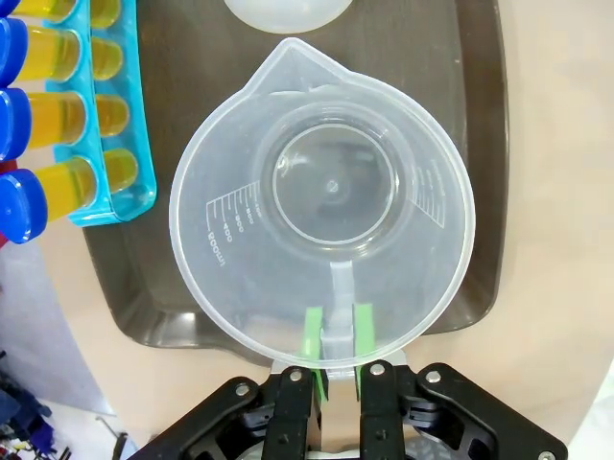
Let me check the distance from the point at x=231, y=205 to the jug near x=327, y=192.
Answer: ~7.3 cm
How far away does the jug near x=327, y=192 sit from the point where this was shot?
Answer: About 20.0 cm from the camera.
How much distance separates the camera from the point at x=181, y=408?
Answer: 31.3 cm.
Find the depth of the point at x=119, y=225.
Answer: I'd say 23.6 cm.
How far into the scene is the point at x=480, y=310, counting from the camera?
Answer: 22.5 cm from the camera.
